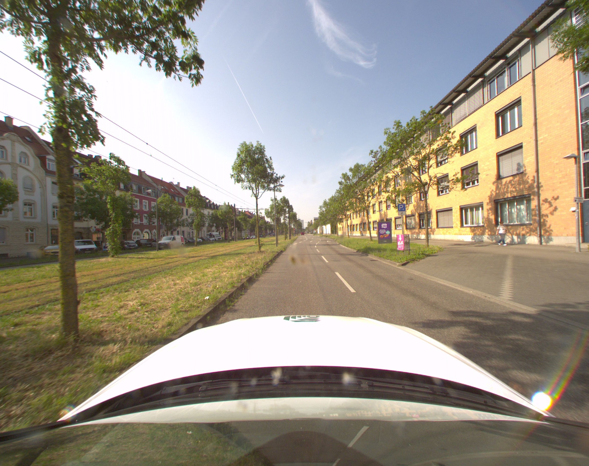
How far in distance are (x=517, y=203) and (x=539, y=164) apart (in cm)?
307

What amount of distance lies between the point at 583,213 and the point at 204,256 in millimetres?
23186

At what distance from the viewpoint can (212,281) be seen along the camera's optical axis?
6880 mm

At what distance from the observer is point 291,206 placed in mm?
42087

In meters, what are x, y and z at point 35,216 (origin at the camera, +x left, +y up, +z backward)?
(34.48, 2.02, -28.86)

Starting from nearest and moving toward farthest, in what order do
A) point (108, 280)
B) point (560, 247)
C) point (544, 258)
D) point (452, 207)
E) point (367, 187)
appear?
point (108, 280) → point (544, 258) → point (560, 247) → point (452, 207) → point (367, 187)

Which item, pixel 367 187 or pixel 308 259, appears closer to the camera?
pixel 308 259

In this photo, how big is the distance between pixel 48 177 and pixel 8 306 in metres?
38.4

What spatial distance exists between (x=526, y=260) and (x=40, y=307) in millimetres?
15763

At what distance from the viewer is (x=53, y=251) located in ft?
70.8

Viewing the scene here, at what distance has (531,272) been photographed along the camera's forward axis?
7.17 metres

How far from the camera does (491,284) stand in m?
6.09

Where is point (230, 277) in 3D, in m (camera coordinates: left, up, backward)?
(2.19, -1.45, -7.09)

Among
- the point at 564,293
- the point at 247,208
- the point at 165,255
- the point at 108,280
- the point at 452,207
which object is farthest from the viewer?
the point at 247,208

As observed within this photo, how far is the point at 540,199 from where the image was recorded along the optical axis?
1402cm

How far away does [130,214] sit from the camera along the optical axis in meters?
30.9

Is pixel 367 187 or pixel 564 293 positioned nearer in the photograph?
pixel 564 293

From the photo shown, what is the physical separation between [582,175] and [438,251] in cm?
804

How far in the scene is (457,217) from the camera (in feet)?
70.9

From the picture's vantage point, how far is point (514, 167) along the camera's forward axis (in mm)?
15915

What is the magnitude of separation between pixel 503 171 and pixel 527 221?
4.12 meters

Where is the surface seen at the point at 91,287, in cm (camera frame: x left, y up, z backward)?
(665, -178, -708)

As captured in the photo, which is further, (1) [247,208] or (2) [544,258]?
(1) [247,208]
